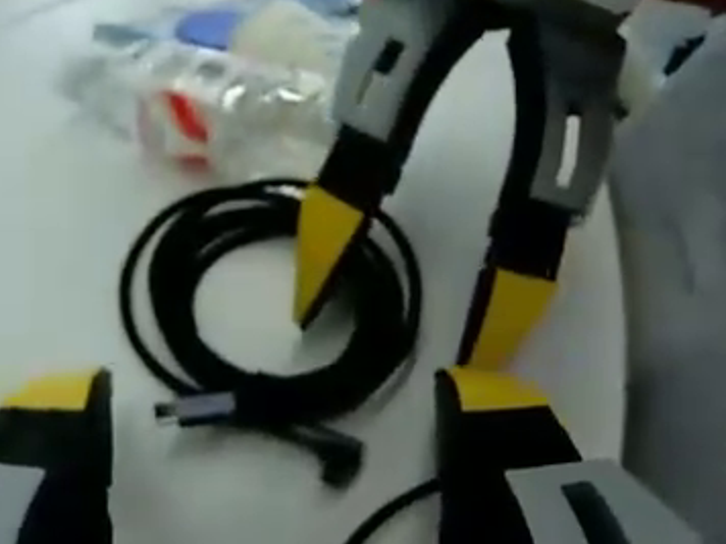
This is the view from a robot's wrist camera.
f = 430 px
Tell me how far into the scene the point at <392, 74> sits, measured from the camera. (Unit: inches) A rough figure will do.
Around 5 in.
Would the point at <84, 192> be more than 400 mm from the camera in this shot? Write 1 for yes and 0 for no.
0
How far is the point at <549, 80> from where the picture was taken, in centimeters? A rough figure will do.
Its depth is about 12 cm.
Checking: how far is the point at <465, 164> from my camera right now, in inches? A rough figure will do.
The camera is 11 in from the point at <465, 164>.
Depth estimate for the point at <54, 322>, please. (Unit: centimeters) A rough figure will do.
I'd say 13 cm.
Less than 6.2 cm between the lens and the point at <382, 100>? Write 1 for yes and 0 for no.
0
